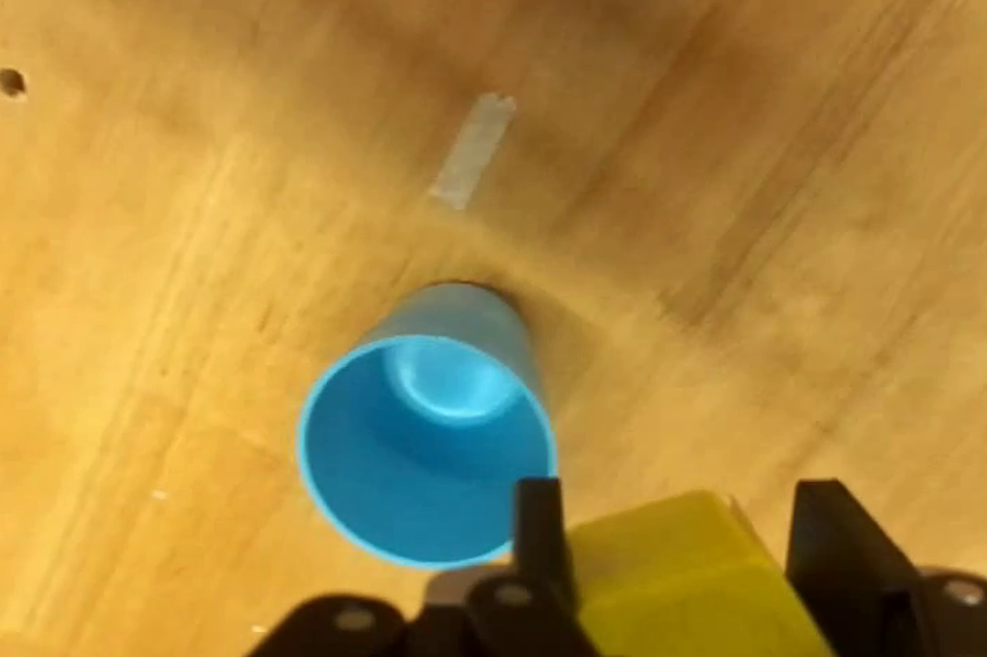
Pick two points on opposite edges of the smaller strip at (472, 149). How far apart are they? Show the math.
True size ≈ 4.1 cm
Opposite edges: (444, 205), (501, 95)
Size in the image = √((501 - 444)² + (205 - 95)²) = 124 px
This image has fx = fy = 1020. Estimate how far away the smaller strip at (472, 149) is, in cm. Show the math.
Distance = focal length · true size / size in the image = 1020 · 4.1 / 124 = 33.7 cm
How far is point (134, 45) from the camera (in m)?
0.336
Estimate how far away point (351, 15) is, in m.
0.327
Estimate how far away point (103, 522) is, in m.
0.429
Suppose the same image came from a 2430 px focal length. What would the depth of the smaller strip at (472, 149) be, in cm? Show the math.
Distance = focal length · true size / size in the image = 2430 · 4.1 / 124 = 80.3 cm
